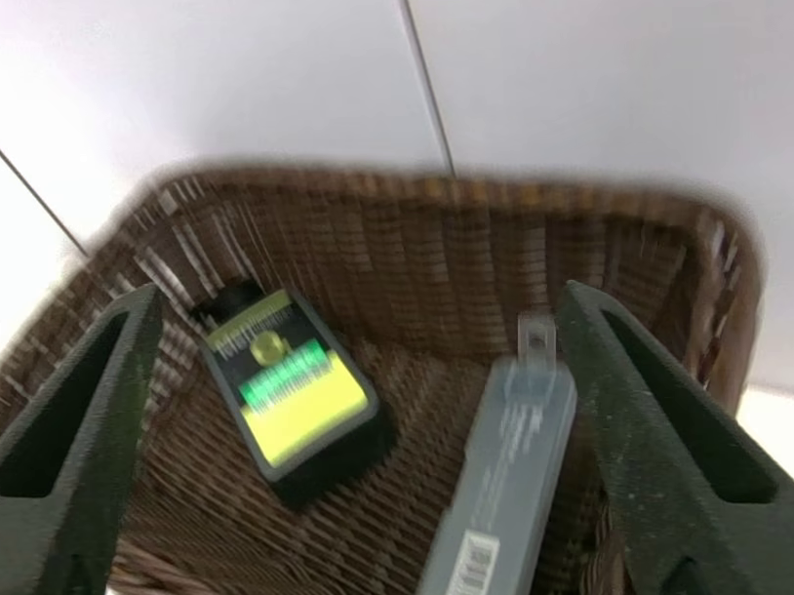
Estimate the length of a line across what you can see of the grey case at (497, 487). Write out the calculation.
Real span ≈ 3.5 cm
Edges: (461, 477), (550, 504)
Span in the image = sqrt((550 - 461)^2 + (504 - 477)^2) = 93 px
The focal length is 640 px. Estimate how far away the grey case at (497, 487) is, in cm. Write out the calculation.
Depth = focal length * real span / span in the image = 640 * 3.5 / 93 = 24.1 cm
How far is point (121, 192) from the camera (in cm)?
45.2
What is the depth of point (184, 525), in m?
0.304
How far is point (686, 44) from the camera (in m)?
0.180
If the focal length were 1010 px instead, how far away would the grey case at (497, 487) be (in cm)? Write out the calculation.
Depth = focal length * real span / span in the image = 1010 * 3.5 / 93 = 38.0 cm
